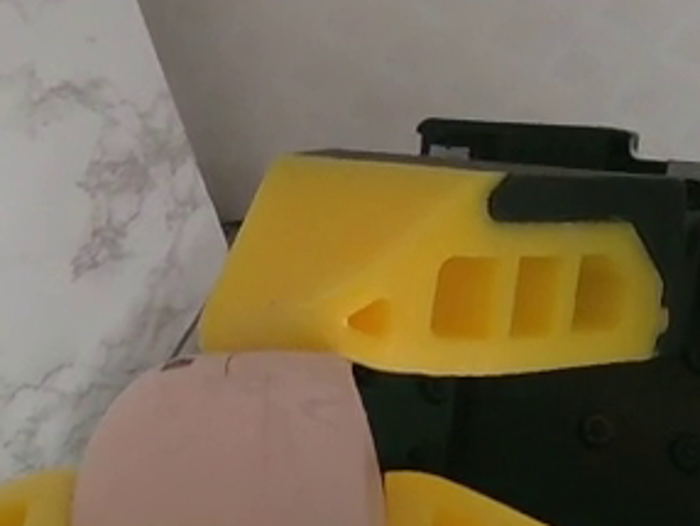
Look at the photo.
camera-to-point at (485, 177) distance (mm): 118
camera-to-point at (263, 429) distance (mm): 83
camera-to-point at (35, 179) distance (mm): 517
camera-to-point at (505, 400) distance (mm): 178
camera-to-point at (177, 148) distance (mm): 676
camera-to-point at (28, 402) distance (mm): 490
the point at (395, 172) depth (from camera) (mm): 121
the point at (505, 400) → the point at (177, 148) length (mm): 531
